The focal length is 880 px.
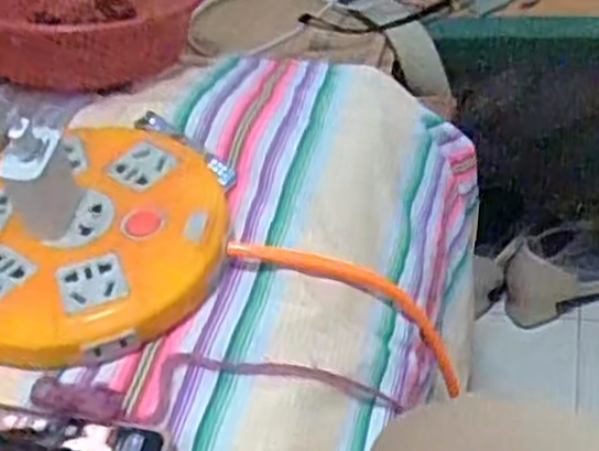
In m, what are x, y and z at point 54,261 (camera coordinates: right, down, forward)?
(-0.130, 0.019, 0.496)

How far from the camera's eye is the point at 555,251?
3.519 ft

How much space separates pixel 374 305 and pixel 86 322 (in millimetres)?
167

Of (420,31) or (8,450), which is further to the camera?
(420,31)

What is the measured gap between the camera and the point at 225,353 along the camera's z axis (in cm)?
47.6

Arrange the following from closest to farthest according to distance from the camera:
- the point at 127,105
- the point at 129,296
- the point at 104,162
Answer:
the point at 129,296 → the point at 104,162 → the point at 127,105

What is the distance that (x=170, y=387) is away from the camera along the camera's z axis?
465 millimetres

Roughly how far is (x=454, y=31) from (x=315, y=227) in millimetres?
327

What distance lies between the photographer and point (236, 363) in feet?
1.55

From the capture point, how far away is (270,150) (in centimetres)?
58.4

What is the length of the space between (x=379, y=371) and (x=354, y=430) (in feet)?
0.14

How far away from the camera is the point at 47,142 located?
1.602 feet

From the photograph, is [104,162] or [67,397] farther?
[104,162]

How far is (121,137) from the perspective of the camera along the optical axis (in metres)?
0.57

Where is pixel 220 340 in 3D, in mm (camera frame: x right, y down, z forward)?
(-41, 61, 480)

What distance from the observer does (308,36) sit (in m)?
0.77

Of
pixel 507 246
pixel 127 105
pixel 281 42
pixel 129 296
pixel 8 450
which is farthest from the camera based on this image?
pixel 507 246

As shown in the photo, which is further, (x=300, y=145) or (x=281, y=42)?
(x=281, y=42)

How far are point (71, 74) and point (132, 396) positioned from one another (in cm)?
27.8

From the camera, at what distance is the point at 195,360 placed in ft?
1.55

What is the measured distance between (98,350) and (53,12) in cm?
38.1

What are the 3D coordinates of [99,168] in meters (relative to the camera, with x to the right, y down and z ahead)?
(-0.118, -0.035, 0.549)

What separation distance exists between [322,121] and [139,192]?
150 millimetres
